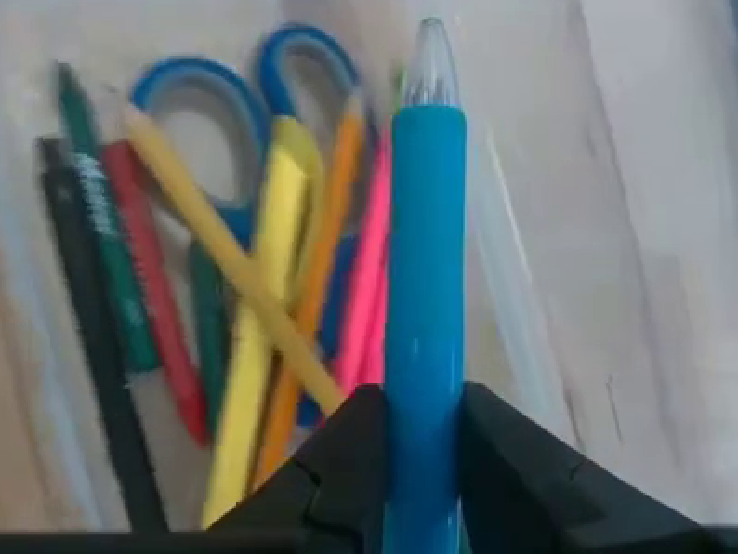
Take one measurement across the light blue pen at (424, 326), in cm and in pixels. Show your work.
Real span ≈ 1.3 cm
Edges: (387, 326), (464, 328)
Span in pixels = √((464 − 387)² + (328 − 326)²) = 77 px
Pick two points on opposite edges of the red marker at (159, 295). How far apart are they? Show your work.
Real span ≈ 8.9 cm
Edges: (115, 144), (203, 445)
Span in pixels = √((203 − 115)² + (445 − 144)²) = 314 px
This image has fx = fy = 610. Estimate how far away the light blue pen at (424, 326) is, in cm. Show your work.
Depth = focal length × real span ÷ span in pixels = 610 × 1.3 ÷ 77 = 10.3 cm
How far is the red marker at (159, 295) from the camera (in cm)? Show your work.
Depth = focal length × real span ÷ span in pixels = 610 × 8.9 ÷ 314 = 17.3 cm
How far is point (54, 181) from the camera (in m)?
0.163
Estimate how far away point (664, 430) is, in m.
0.250
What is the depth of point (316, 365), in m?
0.172
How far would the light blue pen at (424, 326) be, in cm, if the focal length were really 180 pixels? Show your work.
Depth = focal length × real span ÷ span in pixels = 180 × 1.3 ÷ 77 = 3.0 cm
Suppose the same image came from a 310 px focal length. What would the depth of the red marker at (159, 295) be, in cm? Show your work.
Depth = focal length × real span ÷ span in pixels = 310 × 8.9 ÷ 314 = 8.8 cm
